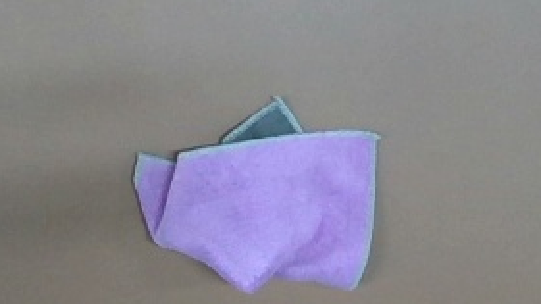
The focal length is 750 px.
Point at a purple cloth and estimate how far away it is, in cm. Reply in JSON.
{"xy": [266, 208], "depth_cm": 60.8}
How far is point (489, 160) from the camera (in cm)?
63.3
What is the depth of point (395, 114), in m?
0.626
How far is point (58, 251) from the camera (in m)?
0.627
